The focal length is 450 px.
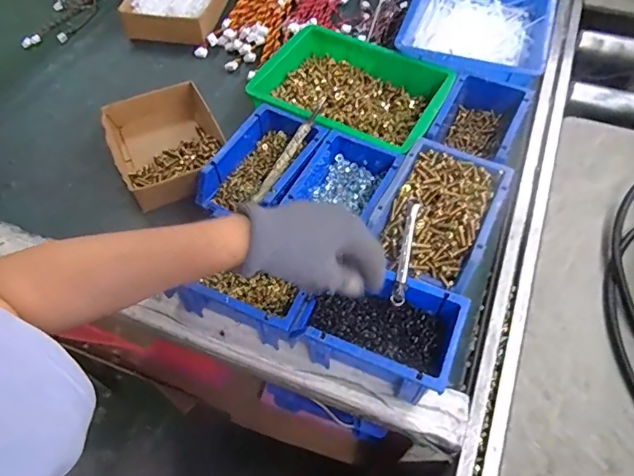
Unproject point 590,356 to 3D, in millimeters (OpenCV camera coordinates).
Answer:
(307, 133, 497)

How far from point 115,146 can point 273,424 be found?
0.514 metres

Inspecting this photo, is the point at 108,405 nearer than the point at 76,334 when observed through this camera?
No

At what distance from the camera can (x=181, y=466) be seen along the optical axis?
1.103 m

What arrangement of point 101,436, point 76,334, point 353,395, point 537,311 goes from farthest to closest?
point 101,436 → point 76,334 → point 537,311 → point 353,395

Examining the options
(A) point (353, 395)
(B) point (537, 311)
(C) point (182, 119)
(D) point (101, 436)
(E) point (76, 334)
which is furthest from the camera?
(D) point (101, 436)

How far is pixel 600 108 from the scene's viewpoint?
2.447 feet

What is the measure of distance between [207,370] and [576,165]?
2.381ft

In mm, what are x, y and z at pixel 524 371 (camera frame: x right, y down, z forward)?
(231, 149, 492)

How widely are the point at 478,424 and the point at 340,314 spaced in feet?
0.609

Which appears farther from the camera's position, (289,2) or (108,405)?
(108,405)

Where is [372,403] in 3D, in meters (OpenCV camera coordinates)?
(0.056, 0.169, 0.452)

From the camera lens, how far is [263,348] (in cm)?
48.6

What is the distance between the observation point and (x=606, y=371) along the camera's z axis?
0.487 metres

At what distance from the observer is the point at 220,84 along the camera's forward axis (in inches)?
29.23

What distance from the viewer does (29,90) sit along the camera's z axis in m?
0.713

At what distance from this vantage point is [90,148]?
0.667 m

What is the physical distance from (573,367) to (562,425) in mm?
68

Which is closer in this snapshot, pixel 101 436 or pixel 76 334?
pixel 76 334

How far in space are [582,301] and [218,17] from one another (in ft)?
2.352

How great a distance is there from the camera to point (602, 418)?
462mm

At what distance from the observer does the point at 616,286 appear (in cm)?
54.8

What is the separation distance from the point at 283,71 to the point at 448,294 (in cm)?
41.4
